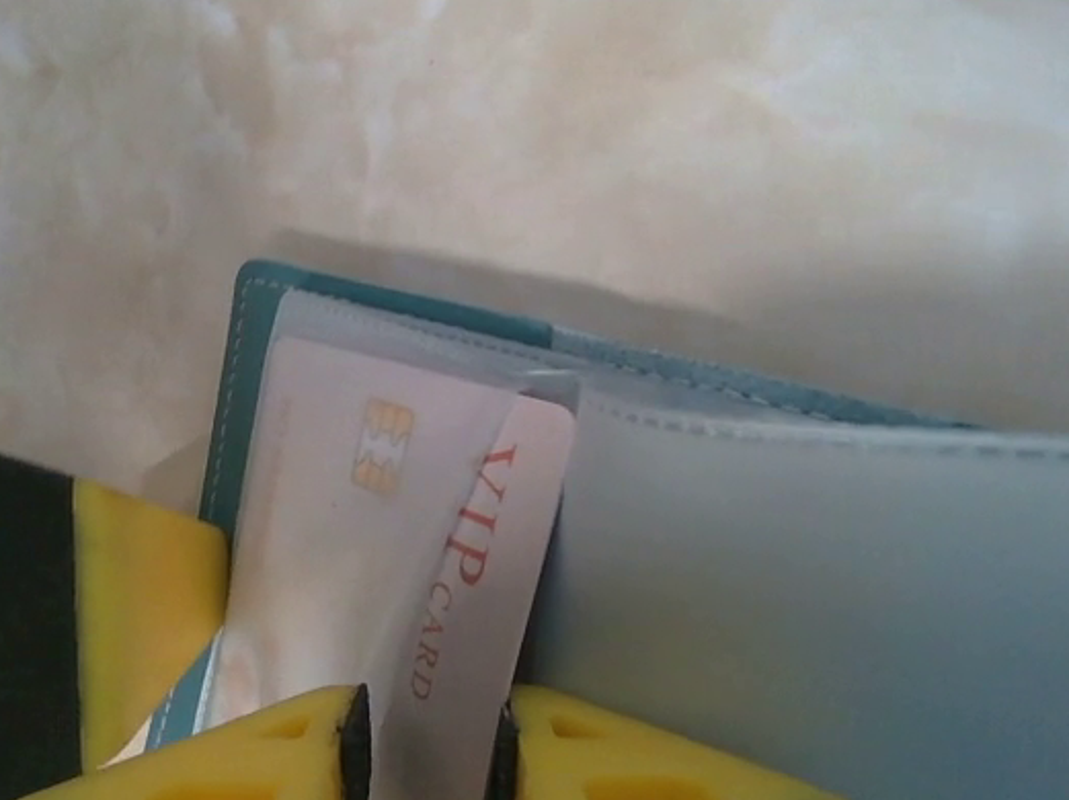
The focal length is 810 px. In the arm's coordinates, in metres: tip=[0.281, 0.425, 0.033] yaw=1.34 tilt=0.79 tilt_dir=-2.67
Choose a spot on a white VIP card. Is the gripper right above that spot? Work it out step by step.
White VIP card: pixel (464, 538)
Where the gripper would land: (474, 708)
Gap right in the picture ≈ -0.001 m
Gap up in the picture ≈ 0.021 m
Picture right, in the arm's axes = (cos(yaw), sin(yaw)) = (cos(1.34), sin(1.34)) = (0.229, 0.973)
Picture up, in the arm's axes = (-sin(yaw), cos(yaw)) = (-0.973, 0.229)
Move = gap right * picture right + gap up * picture up = -0.001 * (0.229, 0.973) + 0.021 * (-0.973, 0.229) = (-0.021, 0.004) m
Goal = tip + move = (0.281, 0.425) + (-0.021, 0.004) = (0.260, 0.429) m
Length of the move = sqrt((-0.021)^2 + 0.004^2) = 0.021 m
Lined up (within 0.02 m)? 0.021 >= 0.02, so no
